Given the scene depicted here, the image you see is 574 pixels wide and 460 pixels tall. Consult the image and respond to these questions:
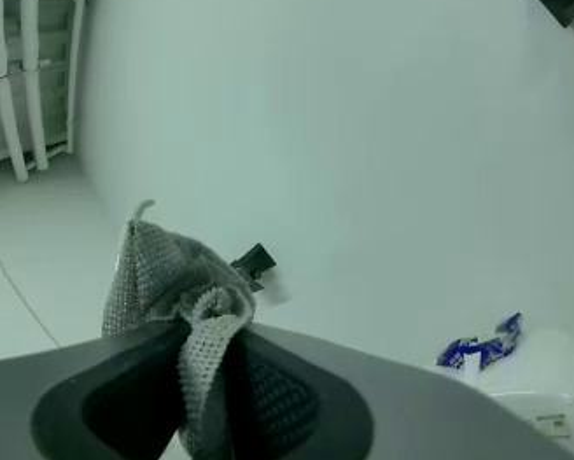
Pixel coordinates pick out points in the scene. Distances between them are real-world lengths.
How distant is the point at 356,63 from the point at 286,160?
0.316 m

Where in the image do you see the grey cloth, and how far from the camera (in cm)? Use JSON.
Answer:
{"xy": [175, 310], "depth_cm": 10.0}

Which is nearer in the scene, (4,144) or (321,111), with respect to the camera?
(321,111)

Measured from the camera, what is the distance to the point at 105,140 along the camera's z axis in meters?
1.219

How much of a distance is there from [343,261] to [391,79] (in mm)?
500

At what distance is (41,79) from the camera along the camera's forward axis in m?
1.124

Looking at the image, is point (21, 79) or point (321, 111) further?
point (21, 79)

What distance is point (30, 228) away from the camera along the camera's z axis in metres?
1.261

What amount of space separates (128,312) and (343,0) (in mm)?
680

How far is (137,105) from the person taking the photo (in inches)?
37.51

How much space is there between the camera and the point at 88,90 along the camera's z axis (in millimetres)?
1100

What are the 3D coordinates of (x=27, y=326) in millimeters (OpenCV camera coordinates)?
(-1479, 646, 1068)

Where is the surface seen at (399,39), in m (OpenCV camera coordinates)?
(0.253, -0.377, 0.466)

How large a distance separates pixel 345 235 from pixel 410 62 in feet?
1.503

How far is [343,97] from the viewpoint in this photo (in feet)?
1.920

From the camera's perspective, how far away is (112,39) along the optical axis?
83.8cm

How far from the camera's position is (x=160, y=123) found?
3.064 feet

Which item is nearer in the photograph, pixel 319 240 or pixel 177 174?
pixel 319 240
